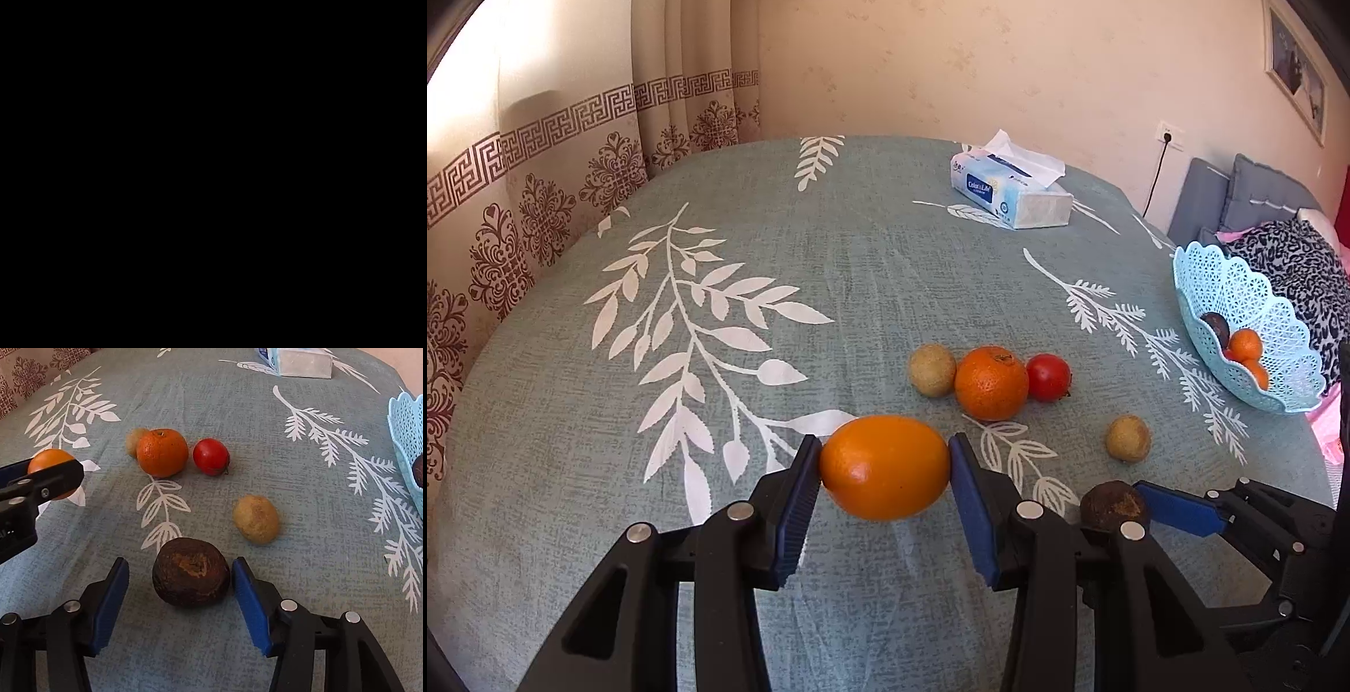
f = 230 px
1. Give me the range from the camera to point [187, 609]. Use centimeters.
11.6 cm
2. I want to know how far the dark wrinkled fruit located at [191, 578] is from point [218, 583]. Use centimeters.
1.4 cm
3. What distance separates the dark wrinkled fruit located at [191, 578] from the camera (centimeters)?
10.8 cm
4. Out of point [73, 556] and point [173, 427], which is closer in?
point [73, 556]
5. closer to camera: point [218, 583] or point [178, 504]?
point [218, 583]
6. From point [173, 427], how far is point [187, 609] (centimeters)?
16.8 cm
